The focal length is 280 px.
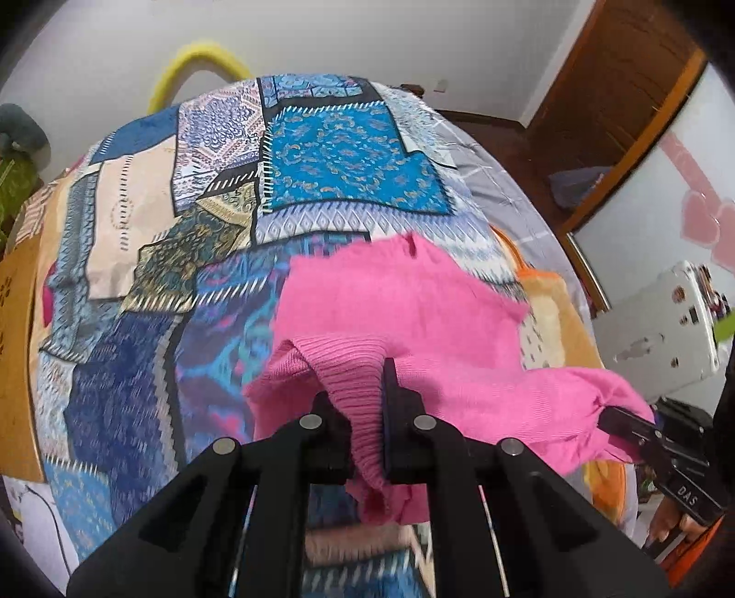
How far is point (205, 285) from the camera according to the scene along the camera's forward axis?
0.262 m

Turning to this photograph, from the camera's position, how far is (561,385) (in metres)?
0.133

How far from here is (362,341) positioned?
11.4cm

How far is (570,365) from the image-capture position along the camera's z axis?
335mm

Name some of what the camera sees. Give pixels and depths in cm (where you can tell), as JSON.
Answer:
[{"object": "wooden door", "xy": [611, 96]}, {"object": "yellow hoop", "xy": [197, 54]}, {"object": "pink knit garment", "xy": [404, 313], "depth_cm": 24.0}, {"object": "patchwork bedspread", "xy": [349, 152], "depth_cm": 39.4}]

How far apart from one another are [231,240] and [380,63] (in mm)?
1340

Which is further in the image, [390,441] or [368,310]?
[368,310]

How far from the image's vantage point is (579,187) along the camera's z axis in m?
1.183

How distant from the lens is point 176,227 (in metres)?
0.305

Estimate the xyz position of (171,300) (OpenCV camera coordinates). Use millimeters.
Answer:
(-207, 4, 245)

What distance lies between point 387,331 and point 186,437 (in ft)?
0.630

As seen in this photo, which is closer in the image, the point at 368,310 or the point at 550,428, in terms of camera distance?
the point at 550,428

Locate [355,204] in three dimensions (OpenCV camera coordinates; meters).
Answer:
(-0.015, -0.107, 0.313)

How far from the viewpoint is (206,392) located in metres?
0.190

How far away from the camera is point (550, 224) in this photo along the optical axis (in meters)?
1.269

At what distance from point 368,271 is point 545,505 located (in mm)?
229

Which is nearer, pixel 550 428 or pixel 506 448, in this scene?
pixel 506 448

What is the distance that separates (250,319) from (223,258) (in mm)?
100
